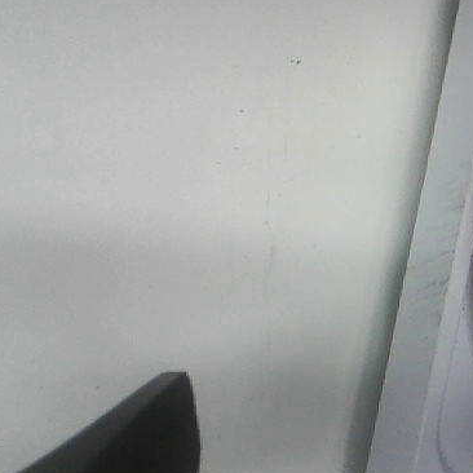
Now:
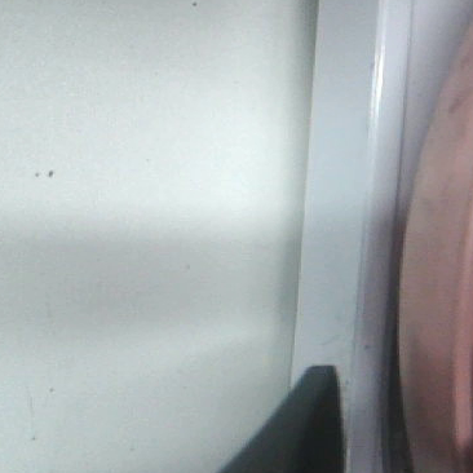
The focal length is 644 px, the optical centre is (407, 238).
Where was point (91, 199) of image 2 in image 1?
[320, 77]
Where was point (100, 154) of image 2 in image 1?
[328, 51]
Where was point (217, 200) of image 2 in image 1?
[384, 92]
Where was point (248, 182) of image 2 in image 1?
[402, 84]
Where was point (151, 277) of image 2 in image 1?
[343, 133]
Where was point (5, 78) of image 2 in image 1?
out of view
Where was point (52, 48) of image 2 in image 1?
out of view
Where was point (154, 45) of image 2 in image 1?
out of view
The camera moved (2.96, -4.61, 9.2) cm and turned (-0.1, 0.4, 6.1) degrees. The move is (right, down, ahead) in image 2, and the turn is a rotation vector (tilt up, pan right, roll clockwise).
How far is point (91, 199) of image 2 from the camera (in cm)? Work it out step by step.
In image 1: (320, 77)
Lens distortion: small
Corrected for the turn = (320, 77) rotated by (0.1, -0.4, -6.1) degrees = (299, 86)
Shift in x = 299 - 91 = 208 px
Pixels from centre = 299 - 407 = -108 px
Depth = (focal length · move right - pixels from centre · move ahead) / shift = (644 · 2.96 - (-108) · 9.2) / 208 = (1906.24 - (-993.6)) / 208 = 2899.84 / 208 = 13.9 cm
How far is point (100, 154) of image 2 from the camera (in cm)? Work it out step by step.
In image 1: (328, 51)
Lens distortion: small
Corrected for the turn = (328, 51) rotated by (0.1, -0.4, -6.1) degrees = (304, 59)
Shift in x = 304 - 100 = 204 px
Pixels from centre = 304 - 407 = -103 px
Depth = (focal length · move right - pixels from centre · move ahead) / shift = (644 · 2.96 - (-103) · 9.2) / 204 = (1906.24 - (-947.6)) / 204 = 2853.84 / 204 = 14.0 cm
